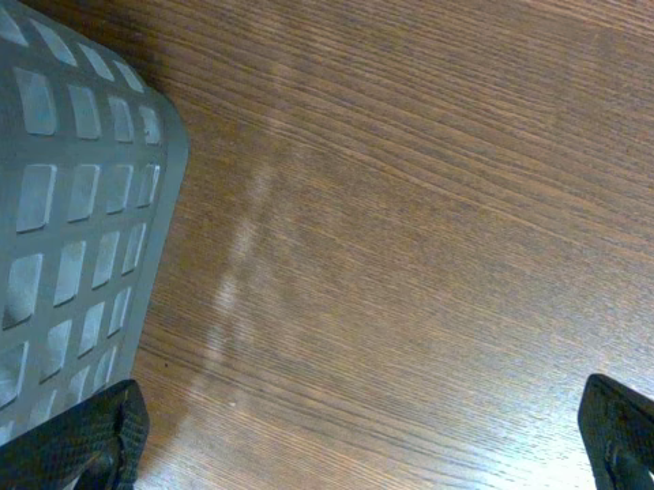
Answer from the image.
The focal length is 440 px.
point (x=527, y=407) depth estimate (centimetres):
24.8
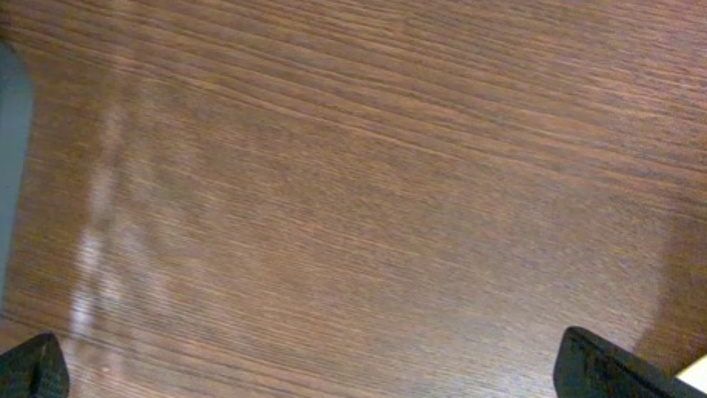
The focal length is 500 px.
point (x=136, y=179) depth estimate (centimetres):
27.1
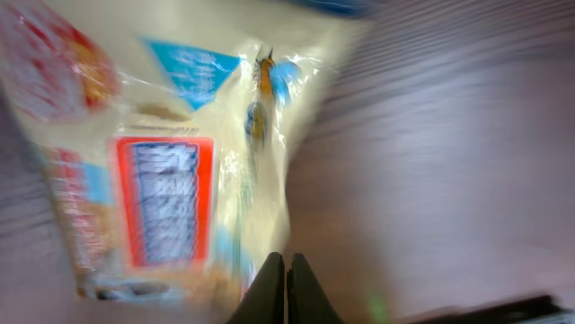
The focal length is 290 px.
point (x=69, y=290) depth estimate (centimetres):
22.5
